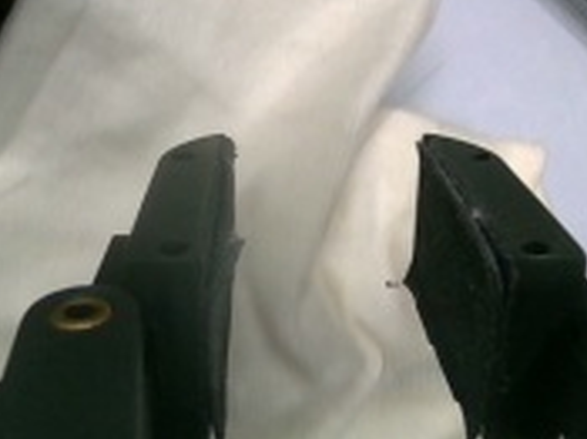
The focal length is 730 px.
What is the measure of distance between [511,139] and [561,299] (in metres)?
0.114

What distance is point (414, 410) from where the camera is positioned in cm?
15.2

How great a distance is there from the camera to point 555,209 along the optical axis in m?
0.182

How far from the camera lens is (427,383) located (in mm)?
150

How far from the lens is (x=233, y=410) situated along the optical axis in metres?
0.125

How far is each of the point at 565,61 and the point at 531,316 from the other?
147 mm

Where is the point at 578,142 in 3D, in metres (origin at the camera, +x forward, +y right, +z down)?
(0.192, 0.074, -0.020)

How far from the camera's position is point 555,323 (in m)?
0.075

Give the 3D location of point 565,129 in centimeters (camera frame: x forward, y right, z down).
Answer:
(19.2, 7.1, -2.4)

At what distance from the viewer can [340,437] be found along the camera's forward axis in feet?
0.472

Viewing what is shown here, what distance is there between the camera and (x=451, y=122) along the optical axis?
18.1 centimetres

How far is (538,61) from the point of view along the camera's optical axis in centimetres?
19.8

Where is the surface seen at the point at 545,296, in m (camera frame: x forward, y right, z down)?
(0.074, 0.025, 0.007)

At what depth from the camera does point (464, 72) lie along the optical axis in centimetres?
18.8
